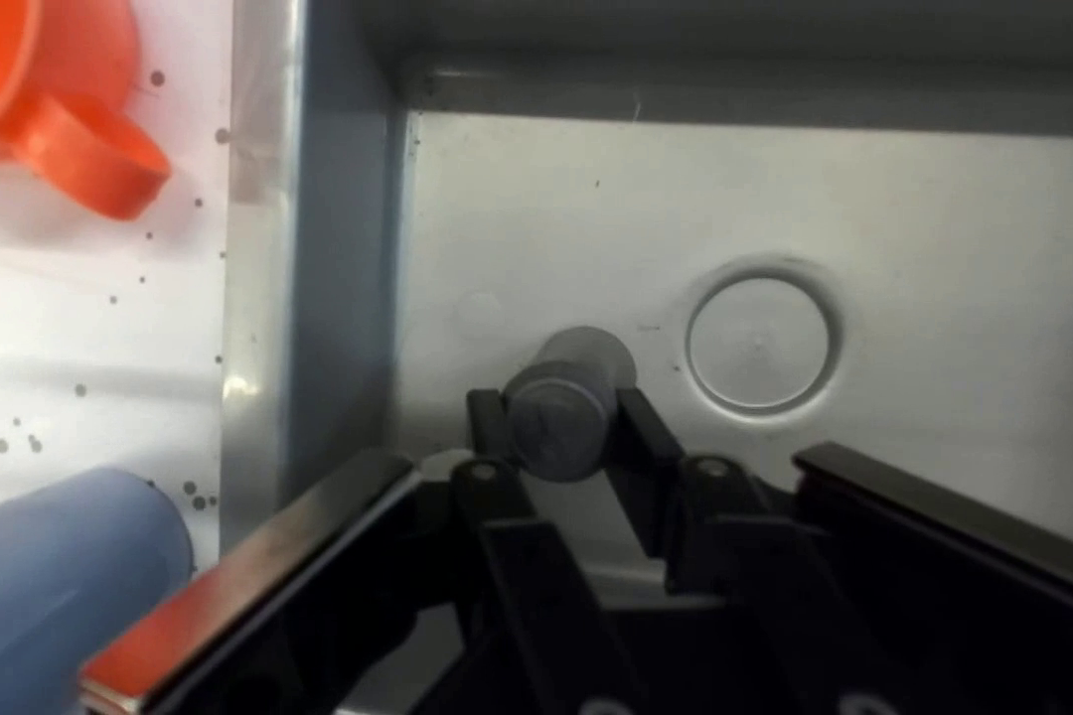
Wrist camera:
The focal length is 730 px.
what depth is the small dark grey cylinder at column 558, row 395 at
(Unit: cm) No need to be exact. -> 16 centimeters
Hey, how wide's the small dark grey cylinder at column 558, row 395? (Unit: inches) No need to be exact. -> 1 inch
